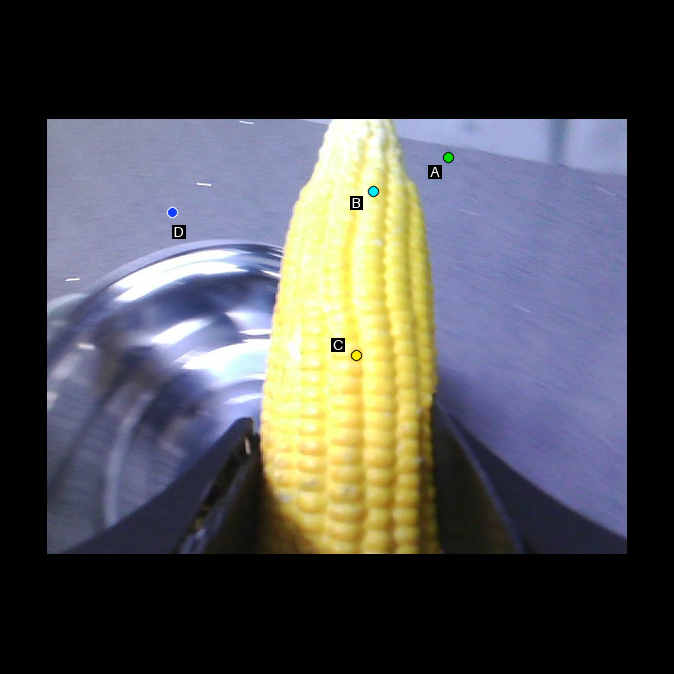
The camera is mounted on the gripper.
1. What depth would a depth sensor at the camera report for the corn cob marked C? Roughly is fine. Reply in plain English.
That's 4 inches.
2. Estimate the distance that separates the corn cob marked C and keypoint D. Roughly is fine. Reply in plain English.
I get 22 inches.
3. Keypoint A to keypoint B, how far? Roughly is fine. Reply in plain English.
Straight line: 18 inches.
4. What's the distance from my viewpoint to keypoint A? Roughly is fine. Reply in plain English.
Somewhere near 21 inches.
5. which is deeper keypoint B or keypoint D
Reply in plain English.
keypoint D
